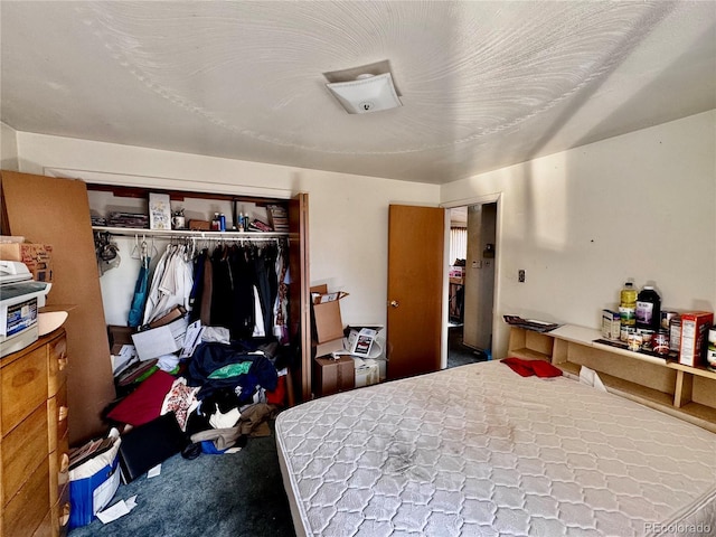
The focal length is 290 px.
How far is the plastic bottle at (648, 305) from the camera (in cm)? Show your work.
Edges: (649, 284), (647, 329)
Physical size ~ 26.8 cm
Size in the image = sqrt((649 - 647)**2 + (329 - 284)**2) = 45 px
Distance = focal length * physical size / size in the image = 290 * 26.8 / 45 = 172.7 cm
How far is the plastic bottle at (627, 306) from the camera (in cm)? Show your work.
Edges: (629, 281), (626, 326)
Physical size ~ 28.6 cm
Size in the image = sqrt((629 - 626)**2 + (326 - 281)**2) = 45 px
Distance = focal length * physical size / size in the image = 290 * 28.6 / 45 = 184.3 cm
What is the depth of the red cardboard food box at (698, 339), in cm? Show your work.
Edges: (698, 310), (695, 367)
Physical size ~ 29.2 cm
Size in the image = sqrt((698 - 695)**2 + (367 - 310)**2) = 57 px
Distance = focal length * physical size / size in the image = 290 * 29.2 / 57 = 148.6 cm
